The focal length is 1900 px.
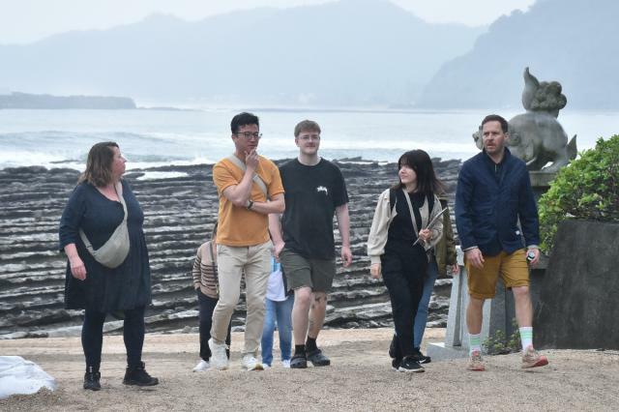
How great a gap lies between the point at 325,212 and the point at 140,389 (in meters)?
2.25

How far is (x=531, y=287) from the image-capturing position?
14719 mm

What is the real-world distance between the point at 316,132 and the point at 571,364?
2.35 metres

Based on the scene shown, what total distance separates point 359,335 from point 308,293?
7.88m

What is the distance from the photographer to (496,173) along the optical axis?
11.8m

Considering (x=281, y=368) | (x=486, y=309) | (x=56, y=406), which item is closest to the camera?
(x=56, y=406)

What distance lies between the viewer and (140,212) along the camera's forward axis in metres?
11.5

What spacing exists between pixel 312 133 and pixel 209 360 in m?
2.48

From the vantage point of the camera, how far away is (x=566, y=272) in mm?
13488

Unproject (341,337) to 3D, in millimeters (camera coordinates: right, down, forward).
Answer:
(348, 1407, 20412)

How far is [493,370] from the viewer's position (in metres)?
11.9

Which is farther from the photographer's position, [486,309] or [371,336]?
[371,336]

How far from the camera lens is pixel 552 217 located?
14.0 metres

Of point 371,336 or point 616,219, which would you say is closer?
point 616,219

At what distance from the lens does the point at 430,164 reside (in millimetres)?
12301

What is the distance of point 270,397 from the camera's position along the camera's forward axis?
34.9ft

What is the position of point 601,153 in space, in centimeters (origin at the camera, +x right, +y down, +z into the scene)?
(209, -38, 1365)

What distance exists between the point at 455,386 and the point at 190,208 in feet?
102

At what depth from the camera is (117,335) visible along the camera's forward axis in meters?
21.6

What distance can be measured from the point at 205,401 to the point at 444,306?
44.6 feet

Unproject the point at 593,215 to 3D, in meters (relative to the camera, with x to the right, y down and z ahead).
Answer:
(2.03, 0.07, 13.60)

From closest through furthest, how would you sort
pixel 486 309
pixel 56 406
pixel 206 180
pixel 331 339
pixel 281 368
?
pixel 56 406, pixel 281 368, pixel 486 309, pixel 331 339, pixel 206 180

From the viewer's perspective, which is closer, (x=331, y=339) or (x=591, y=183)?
(x=591, y=183)
